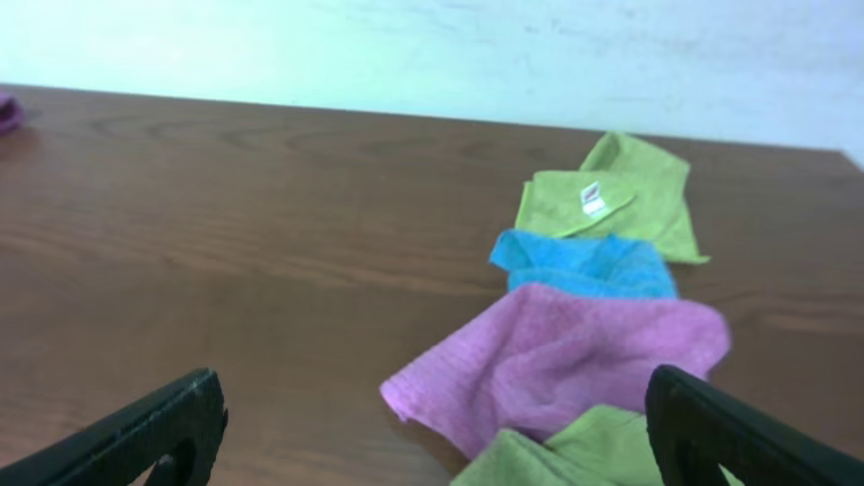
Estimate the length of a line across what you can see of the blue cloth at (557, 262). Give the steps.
True size ≈ 15.8 cm
Edges: (490, 259), (667, 269)
Apparent size = √((667 - 490)² + (269 - 259)²) = 177 px
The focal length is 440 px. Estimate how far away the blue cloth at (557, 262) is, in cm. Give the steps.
Distance = focal length · true size / apparent size = 440 · 15.8 / 177 = 39.3 cm
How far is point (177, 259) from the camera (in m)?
0.429
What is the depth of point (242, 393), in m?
0.331
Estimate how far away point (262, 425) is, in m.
0.313
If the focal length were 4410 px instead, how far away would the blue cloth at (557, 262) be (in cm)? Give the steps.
Distance = focal length · true size / apparent size = 4410 · 15.8 / 177 = 393.7 cm
